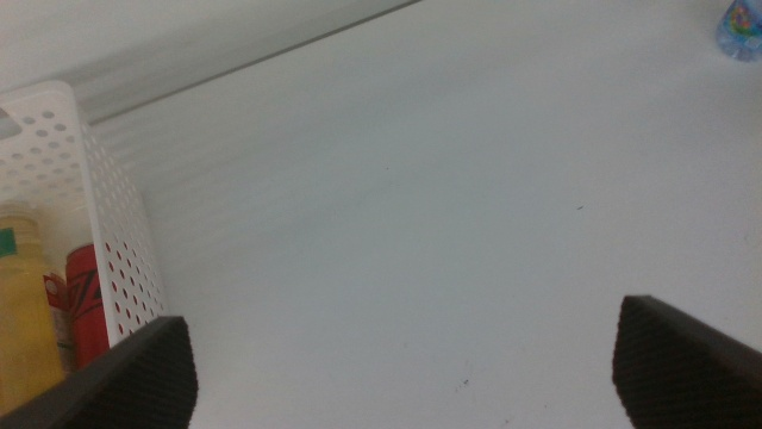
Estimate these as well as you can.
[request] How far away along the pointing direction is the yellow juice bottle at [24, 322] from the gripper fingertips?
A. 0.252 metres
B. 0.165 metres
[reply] A
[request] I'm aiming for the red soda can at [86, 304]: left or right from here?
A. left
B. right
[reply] A
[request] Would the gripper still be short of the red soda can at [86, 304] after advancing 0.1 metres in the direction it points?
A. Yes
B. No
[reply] A
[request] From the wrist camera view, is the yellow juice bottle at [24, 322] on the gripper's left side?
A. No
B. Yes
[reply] B
